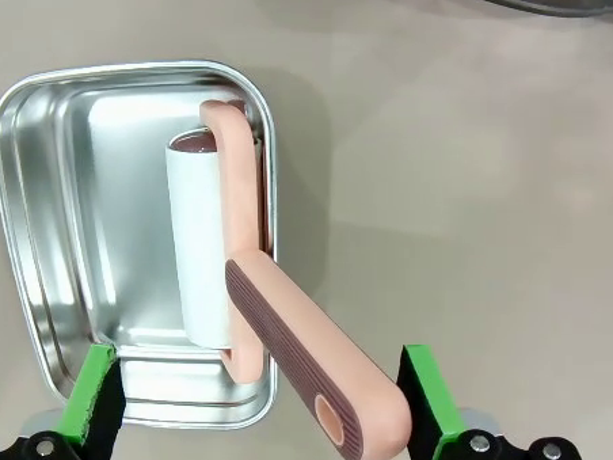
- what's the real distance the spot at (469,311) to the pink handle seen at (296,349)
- ~17.4 centimetres
